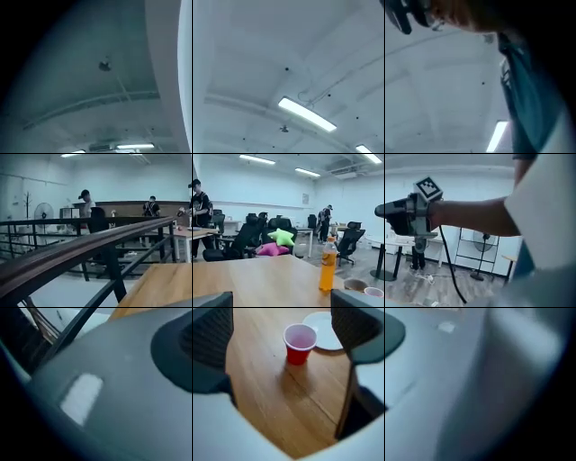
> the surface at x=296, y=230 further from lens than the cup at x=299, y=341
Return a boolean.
True
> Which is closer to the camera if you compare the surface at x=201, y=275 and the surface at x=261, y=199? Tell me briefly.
The closer one is the surface at x=201, y=275.
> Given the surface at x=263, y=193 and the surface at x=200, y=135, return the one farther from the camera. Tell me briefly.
The surface at x=263, y=193 lies farther out.
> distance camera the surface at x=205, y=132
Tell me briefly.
Looks like 3.20 m.
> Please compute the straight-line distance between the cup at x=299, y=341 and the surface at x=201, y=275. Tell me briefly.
Looks like 0.59 m.
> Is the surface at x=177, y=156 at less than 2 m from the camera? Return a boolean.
False
